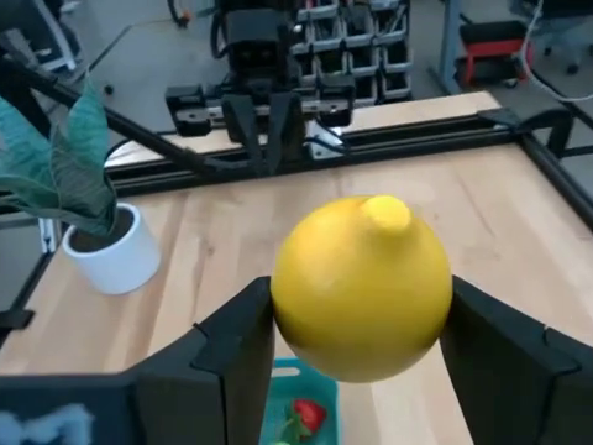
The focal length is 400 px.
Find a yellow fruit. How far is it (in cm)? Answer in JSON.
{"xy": [362, 277], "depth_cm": 8.1}
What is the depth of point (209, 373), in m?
0.059
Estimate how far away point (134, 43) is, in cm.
369.6
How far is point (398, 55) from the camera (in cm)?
213.5
